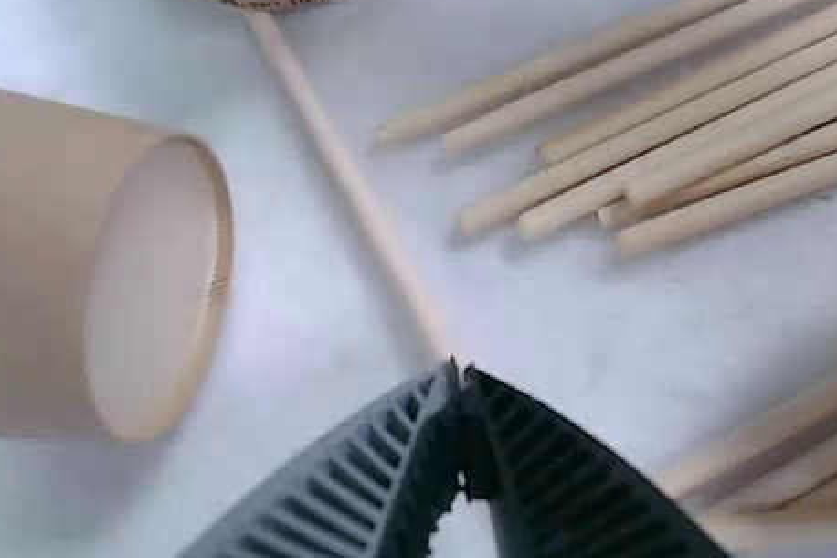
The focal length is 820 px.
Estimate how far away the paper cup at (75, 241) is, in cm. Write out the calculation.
True span ≈ 5.0 cm
Edge pixels: (75, 108), (75, 436)
Apparent span = 436 − 108 = 328 px
Distance from the camera = focal length × true span / apparent span = 820 × 5.0 / 328 = 12.5 cm
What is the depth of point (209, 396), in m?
0.162
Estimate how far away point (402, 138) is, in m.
0.174
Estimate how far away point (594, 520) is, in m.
0.090
